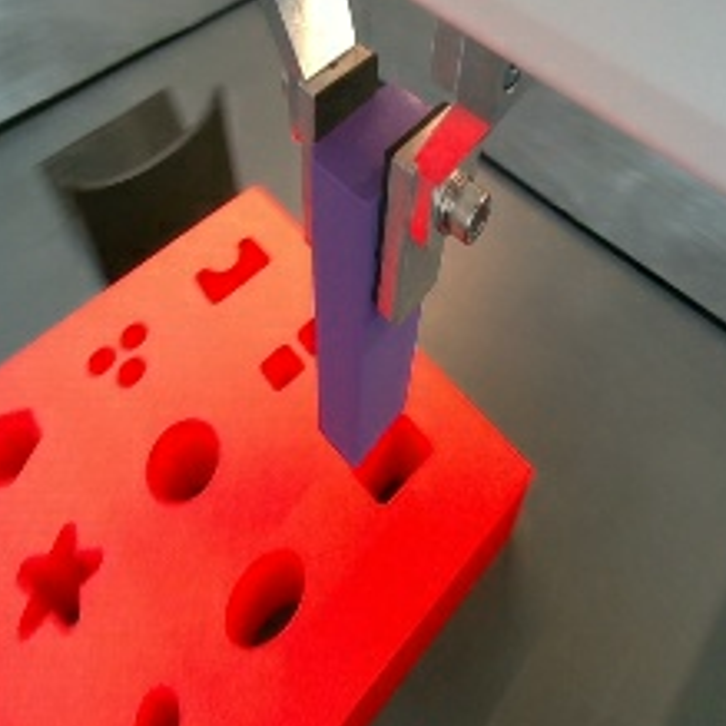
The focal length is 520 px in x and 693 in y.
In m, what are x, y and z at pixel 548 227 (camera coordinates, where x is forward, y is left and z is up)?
(0.397, -0.139, 0.077)

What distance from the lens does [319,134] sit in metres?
0.127

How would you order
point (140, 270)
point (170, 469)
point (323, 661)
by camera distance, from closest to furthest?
point (323, 661), point (170, 469), point (140, 270)

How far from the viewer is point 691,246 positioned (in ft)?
1.167

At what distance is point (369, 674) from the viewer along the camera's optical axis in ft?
0.667

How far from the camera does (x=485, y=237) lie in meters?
0.394

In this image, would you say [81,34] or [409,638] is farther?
[81,34]

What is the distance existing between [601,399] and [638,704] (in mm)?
130

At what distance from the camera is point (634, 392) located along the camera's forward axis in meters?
0.325

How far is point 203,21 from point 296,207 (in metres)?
0.289

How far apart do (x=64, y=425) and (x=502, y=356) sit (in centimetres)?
25.8

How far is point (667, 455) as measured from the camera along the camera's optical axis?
304 mm

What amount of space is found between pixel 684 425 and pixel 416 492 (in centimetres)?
18.1

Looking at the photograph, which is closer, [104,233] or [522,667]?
[522,667]

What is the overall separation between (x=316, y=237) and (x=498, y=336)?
23.4cm

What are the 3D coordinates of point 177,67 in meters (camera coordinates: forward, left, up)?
(0.530, 0.195, 0.232)

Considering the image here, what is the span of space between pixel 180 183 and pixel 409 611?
11.14 inches

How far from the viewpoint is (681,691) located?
24.5cm

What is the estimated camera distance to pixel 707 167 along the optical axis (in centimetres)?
6.2

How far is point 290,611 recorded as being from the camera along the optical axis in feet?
0.841

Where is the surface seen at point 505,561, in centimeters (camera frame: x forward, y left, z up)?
(27.5, -7.4, -7.8)

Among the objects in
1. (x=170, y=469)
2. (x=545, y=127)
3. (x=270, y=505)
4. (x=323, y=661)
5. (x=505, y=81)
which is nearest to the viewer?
(x=505, y=81)

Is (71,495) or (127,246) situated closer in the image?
(71,495)
